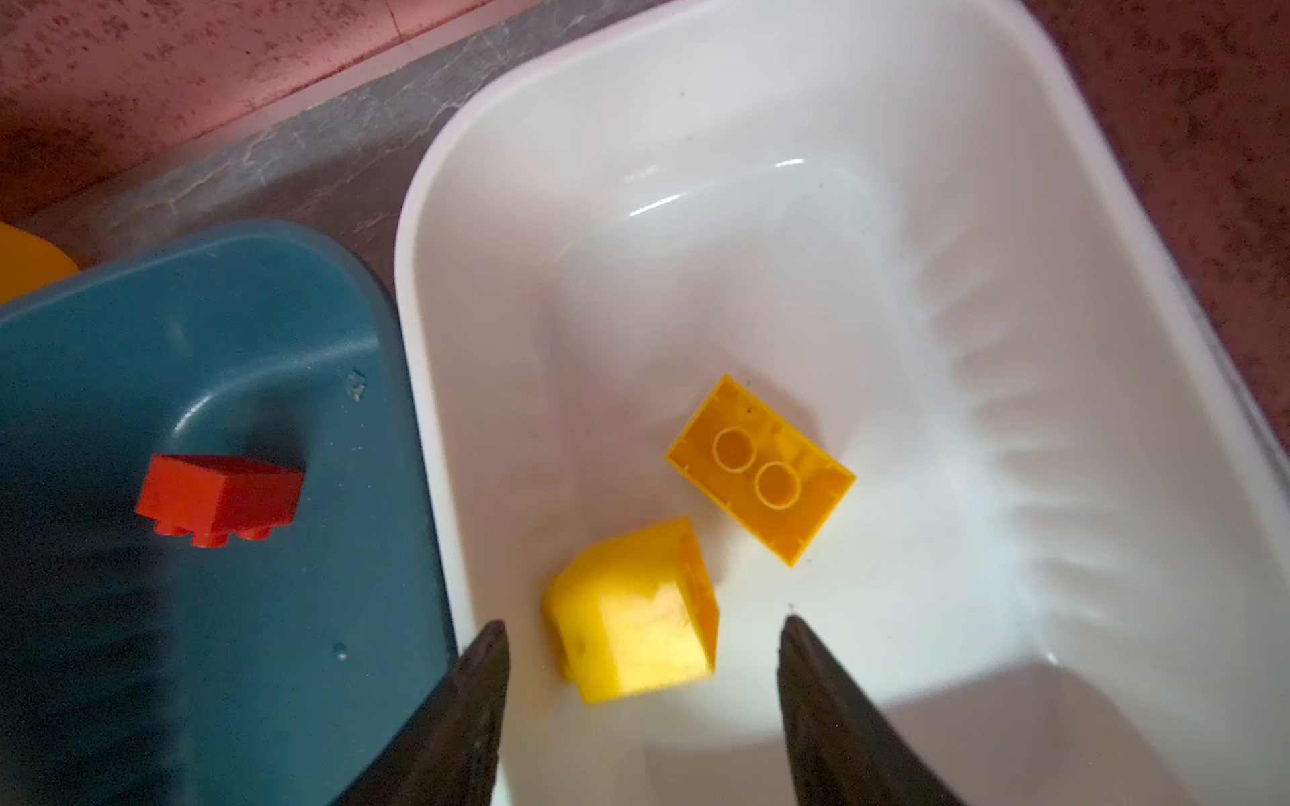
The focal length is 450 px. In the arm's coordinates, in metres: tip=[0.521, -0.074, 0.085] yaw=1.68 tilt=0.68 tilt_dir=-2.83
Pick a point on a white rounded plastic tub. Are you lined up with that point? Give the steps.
White rounded plastic tub: pixel (817, 197)
Where the gripper would land, going straight down: (645, 620)
Gap right in the image ~ 0.059 m
Gap up in the image ~ 0.129 m
Image right, in the arm's axes = (cos(yaw), sin(yaw)) = (cos(1.68), sin(1.68)) = (-0.109, 0.994)
Image up, in the arm's axes = (-sin(yaw), cos(yaw)) = (-0.994, -0.109)
Move = gap right * image right + gap up * image up = 0.059 * (-0.109, 0.994) + 0.129 * (-0.994, -0.109) = (-0.135, 0.045) m
New position = tip + move = (0.521, -0.074) + (-0.135, 0.045) = (0.386, -0.029) m
Distance to move = sqrt((-0.135)**2 + 0.045**2) = 0.142 m
Lined up (within 0.02 m)? 0.142 >= 0.02, so no
